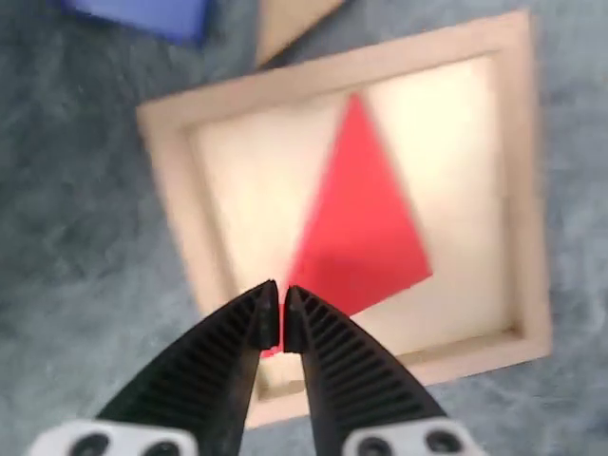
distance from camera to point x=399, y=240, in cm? 16.2
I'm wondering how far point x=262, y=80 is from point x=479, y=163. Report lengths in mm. 82
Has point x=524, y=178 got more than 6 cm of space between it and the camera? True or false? true
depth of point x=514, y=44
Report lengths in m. 0.146
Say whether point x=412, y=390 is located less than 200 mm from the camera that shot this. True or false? true
